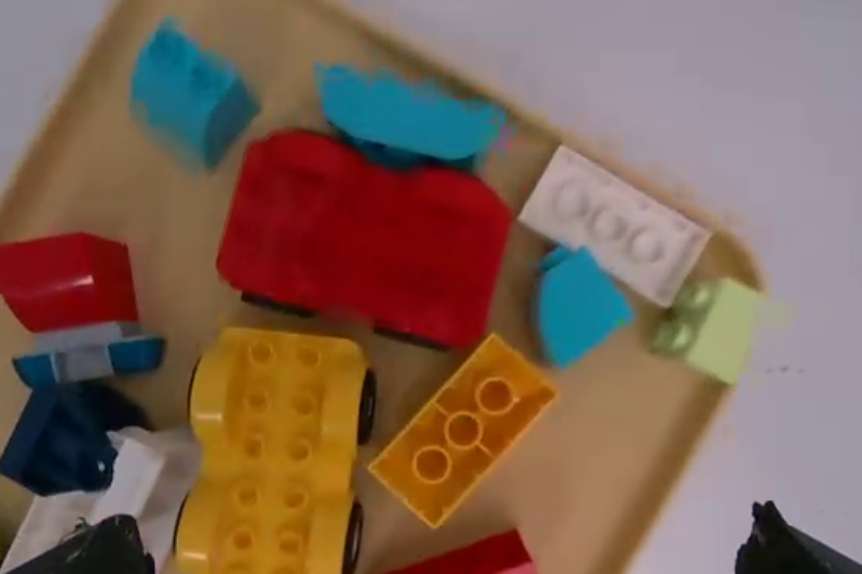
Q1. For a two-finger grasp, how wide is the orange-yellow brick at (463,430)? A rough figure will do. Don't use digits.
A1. Thirty-one millimetres.

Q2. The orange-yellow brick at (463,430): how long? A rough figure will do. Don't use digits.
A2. Sixty-six millimetres.

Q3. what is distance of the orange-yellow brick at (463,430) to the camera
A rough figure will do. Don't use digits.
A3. Two hundred fifteen millimetres.

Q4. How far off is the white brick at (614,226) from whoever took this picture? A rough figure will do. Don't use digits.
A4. Two hundred twenty-seven millimetres.

